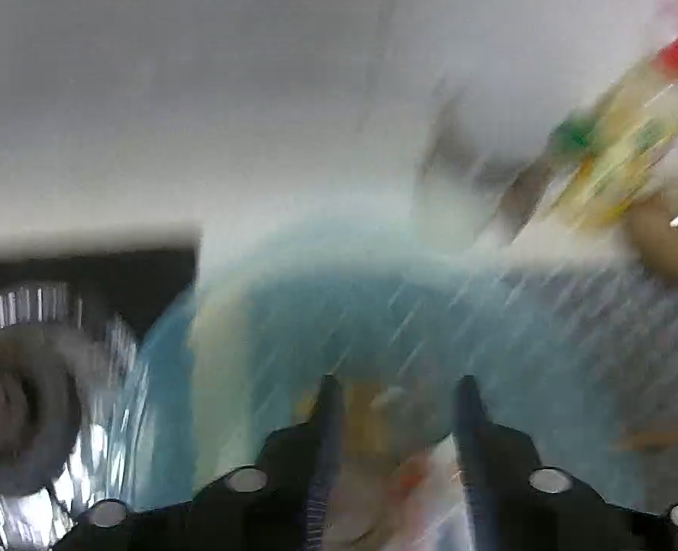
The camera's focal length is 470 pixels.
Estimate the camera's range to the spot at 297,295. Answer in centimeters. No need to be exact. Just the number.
36
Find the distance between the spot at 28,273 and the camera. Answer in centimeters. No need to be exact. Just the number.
35
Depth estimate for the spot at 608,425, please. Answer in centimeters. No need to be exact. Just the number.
33
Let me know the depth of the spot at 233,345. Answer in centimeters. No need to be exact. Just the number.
33
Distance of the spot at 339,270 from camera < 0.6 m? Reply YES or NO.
YES
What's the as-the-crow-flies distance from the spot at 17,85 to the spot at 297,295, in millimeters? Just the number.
315
